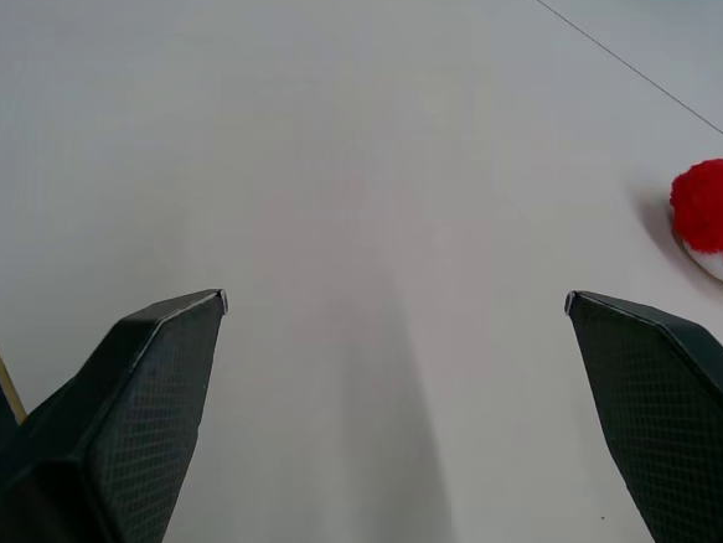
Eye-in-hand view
pixel [361, 267] depth estimate: 0.179 m
pixel [92, 365] depth (from camera): 0.064 m
pixel [688, 239] depth estimate: 0.211 m
measured distance pixel [688, 239] to pixel [688, 110]: 0.159 m
proximity winner pixel [109, 435] vs pixel [624, 237]: Pixel [109, 435]
pixel [347, 313] distance from lens: 0.166 m
